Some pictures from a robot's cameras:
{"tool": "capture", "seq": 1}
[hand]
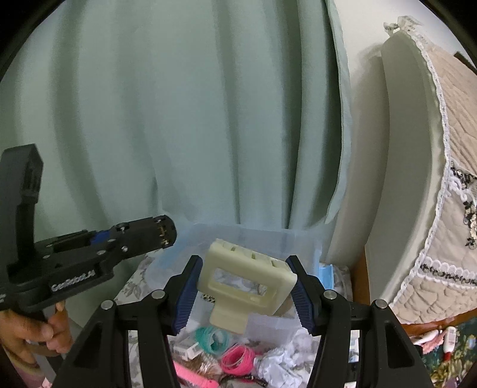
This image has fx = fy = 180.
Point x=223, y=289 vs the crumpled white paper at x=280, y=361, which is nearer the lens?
Going with point x=223, y=289.

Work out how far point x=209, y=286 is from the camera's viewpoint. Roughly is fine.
About 11 centimetres from the camera.

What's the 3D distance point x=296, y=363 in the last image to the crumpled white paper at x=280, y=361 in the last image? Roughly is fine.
Estimated: 8 centimetres.

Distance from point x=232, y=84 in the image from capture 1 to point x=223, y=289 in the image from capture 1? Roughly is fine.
Approximately 33 centimetres.

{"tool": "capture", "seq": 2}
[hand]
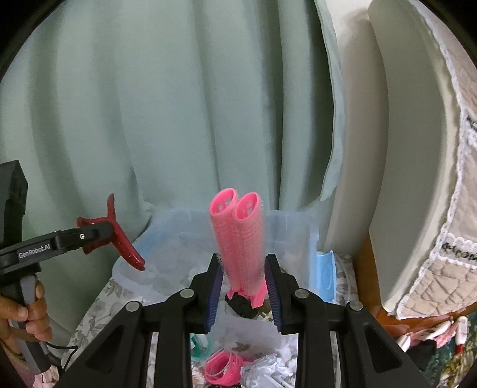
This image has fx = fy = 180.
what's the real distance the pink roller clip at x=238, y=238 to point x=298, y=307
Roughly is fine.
Best guess: 4 centimetres.

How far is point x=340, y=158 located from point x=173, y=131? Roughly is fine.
Best guess: 31 centimetres.

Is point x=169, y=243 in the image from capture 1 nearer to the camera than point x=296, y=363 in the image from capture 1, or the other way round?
Pretty sure it's point x=169, y=243 in the image from capture 1.

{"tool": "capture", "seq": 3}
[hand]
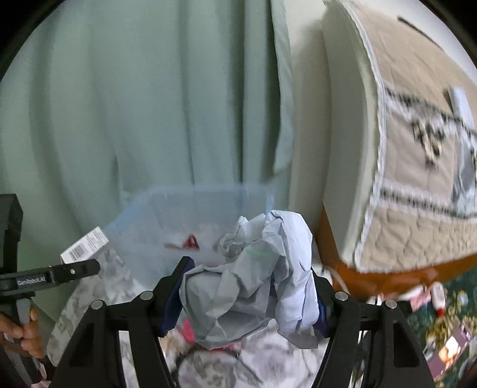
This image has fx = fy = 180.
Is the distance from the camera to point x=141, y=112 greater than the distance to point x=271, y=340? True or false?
true

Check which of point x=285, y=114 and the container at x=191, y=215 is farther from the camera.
The container at x=191, y=215 is farther.

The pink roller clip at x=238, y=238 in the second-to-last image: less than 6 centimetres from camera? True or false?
false

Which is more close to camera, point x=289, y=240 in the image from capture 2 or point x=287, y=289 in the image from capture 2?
It looks like point x=287, y=289 in the image from capture 2 is nearer.

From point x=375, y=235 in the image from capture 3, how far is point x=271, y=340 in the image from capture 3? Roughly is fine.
roughly 24 centimetres

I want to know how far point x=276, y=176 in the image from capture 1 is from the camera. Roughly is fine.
The depth is 34 centimetres.

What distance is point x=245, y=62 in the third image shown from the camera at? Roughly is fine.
Depth: 25 centimetres.

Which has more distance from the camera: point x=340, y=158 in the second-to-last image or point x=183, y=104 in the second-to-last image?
point x=183, y=104 in the second-to-last image

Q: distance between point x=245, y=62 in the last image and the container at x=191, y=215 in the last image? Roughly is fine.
Best guess: 36 centimetres.

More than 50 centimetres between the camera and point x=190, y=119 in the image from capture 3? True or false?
false

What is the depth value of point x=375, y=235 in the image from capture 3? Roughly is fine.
Point x=375, y=235 in the image from capture 3 sits about 24 centimetres away.

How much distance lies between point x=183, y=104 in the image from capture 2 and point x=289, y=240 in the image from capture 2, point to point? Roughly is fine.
I get 33 centimetres.

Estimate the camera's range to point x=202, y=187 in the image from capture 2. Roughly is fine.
Depth: 40 centimetres.

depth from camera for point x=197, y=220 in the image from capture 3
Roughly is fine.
Around 44 centimetres.

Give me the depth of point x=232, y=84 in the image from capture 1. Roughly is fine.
Its depth is about 28 centimetres.

